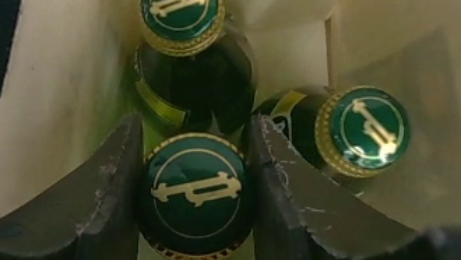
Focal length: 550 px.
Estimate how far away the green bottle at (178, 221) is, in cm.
11.4
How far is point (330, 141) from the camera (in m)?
0.167
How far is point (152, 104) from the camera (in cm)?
24.2
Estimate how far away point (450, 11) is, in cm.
19.3
